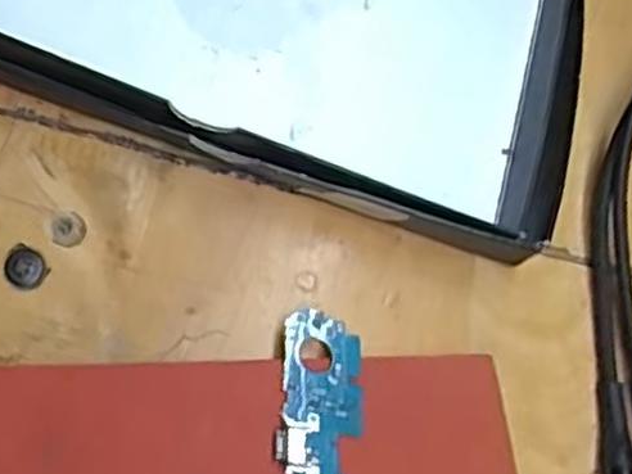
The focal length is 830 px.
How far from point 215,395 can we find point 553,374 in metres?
0.094

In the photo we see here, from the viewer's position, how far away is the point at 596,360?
251mm

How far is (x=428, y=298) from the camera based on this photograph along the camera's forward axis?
24.6cm

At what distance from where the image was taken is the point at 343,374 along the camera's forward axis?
22.5 centimetres

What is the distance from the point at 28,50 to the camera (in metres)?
0.209

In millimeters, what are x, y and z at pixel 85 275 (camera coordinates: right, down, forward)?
(-64, 11, 225)

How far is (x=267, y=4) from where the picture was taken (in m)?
0.245

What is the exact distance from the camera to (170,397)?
8.40 inches

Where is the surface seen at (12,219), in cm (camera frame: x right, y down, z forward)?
(-8.6, -0.4, 22.4)

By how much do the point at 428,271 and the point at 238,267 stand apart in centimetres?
5.4

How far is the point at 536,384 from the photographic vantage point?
24.6 cm

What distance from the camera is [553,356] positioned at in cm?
24.9

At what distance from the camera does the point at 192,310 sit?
227mm

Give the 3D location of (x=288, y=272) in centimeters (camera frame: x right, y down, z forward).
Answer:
(-0.9, 1.0, 23.9)
